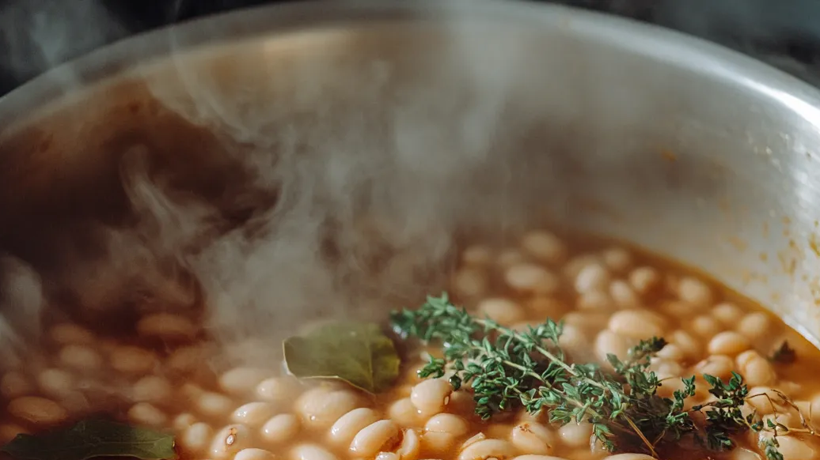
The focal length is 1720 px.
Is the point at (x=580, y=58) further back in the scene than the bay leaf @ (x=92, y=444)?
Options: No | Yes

Yes

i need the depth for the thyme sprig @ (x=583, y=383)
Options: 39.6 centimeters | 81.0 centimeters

39.6 centimeters

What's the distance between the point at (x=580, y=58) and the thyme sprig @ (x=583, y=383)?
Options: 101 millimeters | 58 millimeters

101 millimeters

